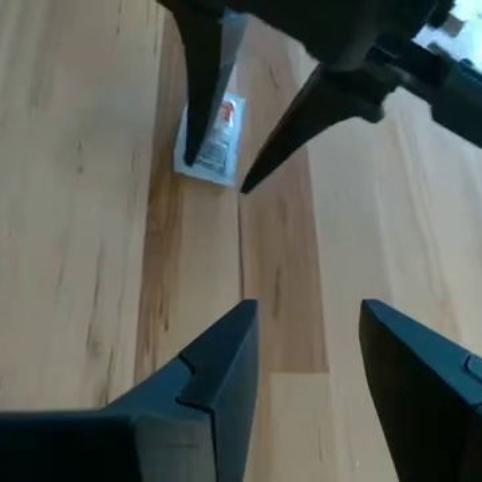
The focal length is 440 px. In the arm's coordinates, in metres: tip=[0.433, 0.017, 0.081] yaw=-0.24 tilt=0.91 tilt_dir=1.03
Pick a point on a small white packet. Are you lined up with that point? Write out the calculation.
Small white packet: pixel (214, 166)
Where the gripper would land if lowered straight down: (224, 381)
Error right in the image ≈ -0.012 m
Error up in the image ≈ 0.105 m
Image right, in the arm's axes = (cos(yaw), sin(yaw)) = (cos(-0.24), sin(-0.24)) = (0.971, -0.238)
Image up, in the arm's axes = (-sin(yaw), cos(yaw)) = (0.238, 0.971)
Move = error right × image right + error up × image up = -0.012 × (0.971, -0.238) + 0.105 × (0.238, 0.971) = (0.013, 0.105) m
New position = tip + move = (0.433, 0.017) + (0.013, 0.105) = (0.446, 0.122) m
Distance to move = √(0.013² + 0.105²) = 0.106 m
Lined up (within 0.02 m)? 0.106 ≥ 0.02, so no
